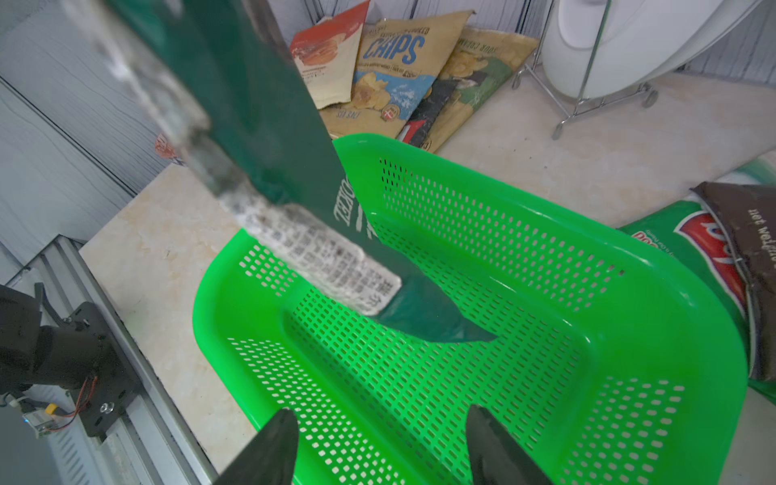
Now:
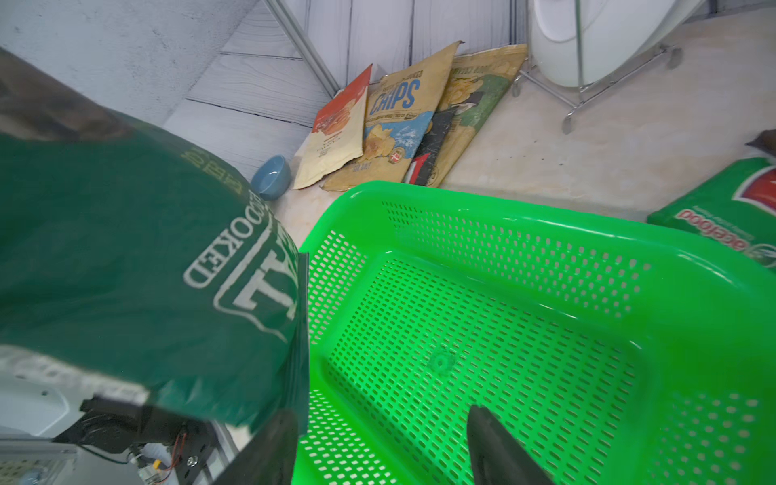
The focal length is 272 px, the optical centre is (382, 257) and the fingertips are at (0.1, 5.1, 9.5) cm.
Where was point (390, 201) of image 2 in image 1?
[390, 160]
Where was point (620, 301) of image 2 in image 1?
[584, 298]
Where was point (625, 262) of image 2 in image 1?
[604, 266]
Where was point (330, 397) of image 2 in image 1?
[293, 352]
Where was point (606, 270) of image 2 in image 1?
[585, 269]
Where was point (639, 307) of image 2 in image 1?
[598, 306]
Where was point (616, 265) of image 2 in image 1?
[595, 267]
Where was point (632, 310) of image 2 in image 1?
[590, 306]
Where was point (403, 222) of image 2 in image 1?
[396, 186]
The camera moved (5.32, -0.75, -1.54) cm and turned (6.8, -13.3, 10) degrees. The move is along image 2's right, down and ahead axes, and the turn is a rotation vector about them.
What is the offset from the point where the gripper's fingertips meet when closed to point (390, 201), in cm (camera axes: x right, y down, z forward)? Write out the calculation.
Same point in image 1: (390, 160)
Lens distortion: small
With the camera's turn undone = (390, 160) rotated by (-6.8, 13.3, -10) degrees = (439, 188)
Shift in x = 439 - 390 = 49 px
Pixels from centre = 439 - 382 = 57 px
Depth = (focal length × move right - pixels from centre × move ahead) / shift = (272 × 5.32 - 57 × (-1.54)) / 49 = (1447.04 - (-87.78)) / 49 = 1534.82 / 49 = 31.3 cm
Right of the camera ≈ 0.9 cm
Down from the camera ≈ -6.1 cm
From the fingertips = (right, down, depth) - fingertips = (0.9, -6.1, 31.3) - (0.1, 5.1, 9.5) = (0.8, -11.2, 21.8) cm
Would closing now pinch that exact spot? no
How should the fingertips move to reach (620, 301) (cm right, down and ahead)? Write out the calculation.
Same point in image 1: (584, 298)
Lens distortion: small
With the camera's turn undone = (584, 298) rotated by (-6.8, 13.3, -10) degrees = (720, 294)
Shift in x = 720 - 620 = 100 px
Pixels from centre = 720 - 382 = 338 px
Depth = (focal length × move right - pixels from centre × move ahead) / shift = (272 × 5.32 - 338 × (-1.54)) / 100 = (1447.04 - (-520.52)) / 100 = 1967.56 / 100 = 19.7 cm
Right of the camera ≈ 17.2 cm
Down from the camera ≈ 2.9 cm
From the fingertips = (right, down, depth) - fingertips = (17.2, 2.9, 19.7) - (0.1, 5.1, 9.5) = (17.1, -2.2, 10.2) cm
Would closing now pinch that exact spot? no
